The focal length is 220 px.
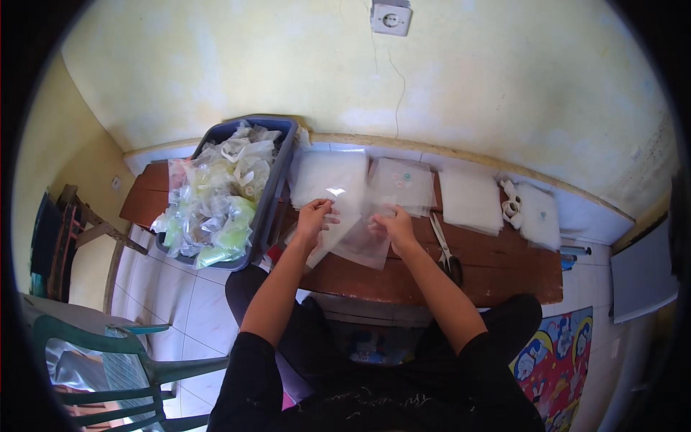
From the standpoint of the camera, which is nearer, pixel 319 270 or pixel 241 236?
pixel 241 236

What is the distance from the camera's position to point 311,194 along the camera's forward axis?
650 mm

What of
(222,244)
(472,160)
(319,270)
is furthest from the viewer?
(472,160)

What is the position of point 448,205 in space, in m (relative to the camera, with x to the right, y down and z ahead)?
(0.299, -0.057, 0.617)

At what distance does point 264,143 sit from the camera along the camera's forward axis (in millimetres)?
572

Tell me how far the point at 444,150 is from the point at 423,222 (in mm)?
268

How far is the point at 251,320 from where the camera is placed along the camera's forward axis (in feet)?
1.105

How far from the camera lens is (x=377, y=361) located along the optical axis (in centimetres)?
69.3

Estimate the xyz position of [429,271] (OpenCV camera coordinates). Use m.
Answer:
(0.156, 0.092, 0.402)

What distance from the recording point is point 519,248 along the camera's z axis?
54.6 centimetres

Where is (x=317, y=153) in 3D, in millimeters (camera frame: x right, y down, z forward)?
(-105, -237, 708)

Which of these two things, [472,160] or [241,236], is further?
[472,160]

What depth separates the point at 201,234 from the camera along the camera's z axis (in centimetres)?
42.9

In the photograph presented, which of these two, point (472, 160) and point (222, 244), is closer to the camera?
point (222, 244)

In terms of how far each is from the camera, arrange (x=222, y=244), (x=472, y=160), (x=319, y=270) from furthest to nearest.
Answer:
1. (x=472, y=160)
2. (x=319, y=270)
3. (x=222, y=244)

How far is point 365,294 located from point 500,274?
0.398 metres

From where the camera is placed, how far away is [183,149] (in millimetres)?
764

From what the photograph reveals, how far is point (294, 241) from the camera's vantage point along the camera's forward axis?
1.456ft

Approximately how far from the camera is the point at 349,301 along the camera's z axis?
0.817 metres

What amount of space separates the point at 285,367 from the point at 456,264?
49.7 cm

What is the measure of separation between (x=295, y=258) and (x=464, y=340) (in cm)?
36.2

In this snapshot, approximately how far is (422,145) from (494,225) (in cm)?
34.4

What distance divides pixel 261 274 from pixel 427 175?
56.3 centimetres
